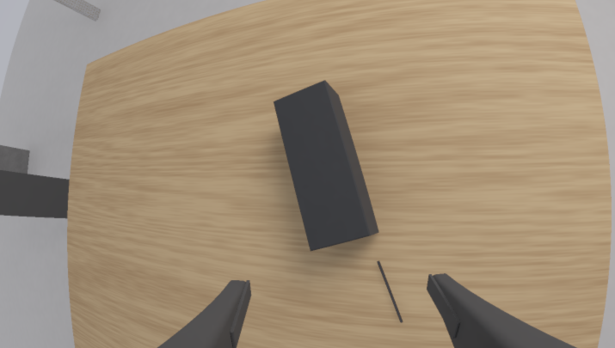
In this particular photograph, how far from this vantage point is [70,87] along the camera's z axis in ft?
6.574

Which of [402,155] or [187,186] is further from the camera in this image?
[187,186]

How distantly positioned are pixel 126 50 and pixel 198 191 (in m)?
0.333

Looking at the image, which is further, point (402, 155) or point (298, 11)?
point (298, 11)

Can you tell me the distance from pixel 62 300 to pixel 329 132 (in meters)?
2.485

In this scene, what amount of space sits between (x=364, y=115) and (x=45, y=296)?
281.2 cm

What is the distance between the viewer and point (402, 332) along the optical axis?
31.1 cm

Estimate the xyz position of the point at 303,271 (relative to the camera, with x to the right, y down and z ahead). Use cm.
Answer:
(-0.5, 10.8, 35.9)

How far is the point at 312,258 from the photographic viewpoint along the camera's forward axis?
0.357 meters

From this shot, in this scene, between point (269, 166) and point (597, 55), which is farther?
point (597, 55)

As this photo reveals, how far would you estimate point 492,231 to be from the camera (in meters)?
0.291

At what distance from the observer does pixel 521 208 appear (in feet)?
0.926

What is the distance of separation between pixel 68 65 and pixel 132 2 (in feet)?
2.670

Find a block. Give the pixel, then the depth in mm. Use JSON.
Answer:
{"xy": [324, 167], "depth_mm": 310}

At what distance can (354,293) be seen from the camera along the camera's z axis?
0.335 meters

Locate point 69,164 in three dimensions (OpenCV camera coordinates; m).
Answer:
(-1.614, -0.058, 1.874)

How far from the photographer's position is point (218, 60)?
43.8 centimetres

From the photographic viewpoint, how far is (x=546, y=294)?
0.856 feet
